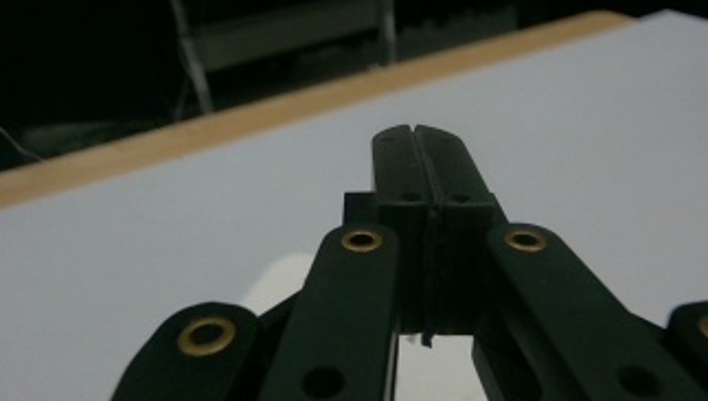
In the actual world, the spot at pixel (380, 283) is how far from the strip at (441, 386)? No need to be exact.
The strip at (441, 386) lies at a distance from the spot at pixel (380, 283) of about 13 centimetres.
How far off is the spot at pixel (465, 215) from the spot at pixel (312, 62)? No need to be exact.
The distance of the spot at pixel (312, 62) from the spot at pixel (465, 215) is about 232 centimetres.
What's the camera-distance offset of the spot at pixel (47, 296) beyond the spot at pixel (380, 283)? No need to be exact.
From the camera, the spot at pixel (47, 296) is more distant than the spot at pixel (380, 283) by 22 centimetres.
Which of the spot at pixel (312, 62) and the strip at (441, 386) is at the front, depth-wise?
Of the spot at pixel (312, 62) and the strip at (441, 386), the lower depth value goes to the strip at (441, 386).
